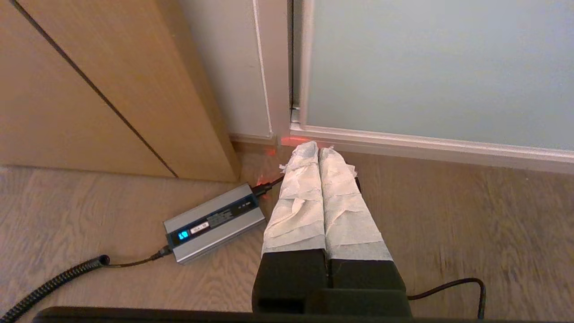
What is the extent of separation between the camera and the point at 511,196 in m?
0.75

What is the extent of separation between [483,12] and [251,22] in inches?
14.07

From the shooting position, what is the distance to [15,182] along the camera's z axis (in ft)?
2.57

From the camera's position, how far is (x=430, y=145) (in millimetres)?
759

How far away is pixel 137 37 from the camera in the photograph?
33.7 cm

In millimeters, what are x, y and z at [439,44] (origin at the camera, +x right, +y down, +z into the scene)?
(266, -205, 499)

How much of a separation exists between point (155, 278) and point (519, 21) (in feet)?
2.87

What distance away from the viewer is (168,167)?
2.289 ft

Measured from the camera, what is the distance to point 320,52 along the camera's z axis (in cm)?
53.6

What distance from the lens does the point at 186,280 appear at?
2.269ft

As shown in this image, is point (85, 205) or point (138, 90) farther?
point (85, 205)

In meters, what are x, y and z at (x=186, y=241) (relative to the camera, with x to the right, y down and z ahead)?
(-0.230, 0.180, 0.671)

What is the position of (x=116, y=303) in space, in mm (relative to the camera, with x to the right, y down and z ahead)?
(-394, 327, 670)

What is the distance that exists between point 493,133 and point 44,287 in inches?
44.93

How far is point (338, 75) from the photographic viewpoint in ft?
1.92

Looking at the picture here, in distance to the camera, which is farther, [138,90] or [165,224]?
[165,224]

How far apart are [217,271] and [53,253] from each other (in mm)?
411

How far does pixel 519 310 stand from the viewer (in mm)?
640

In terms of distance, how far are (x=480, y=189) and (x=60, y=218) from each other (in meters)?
1.10

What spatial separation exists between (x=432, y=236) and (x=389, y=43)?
0.47 m

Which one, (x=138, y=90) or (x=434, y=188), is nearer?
(x=138, y=90)
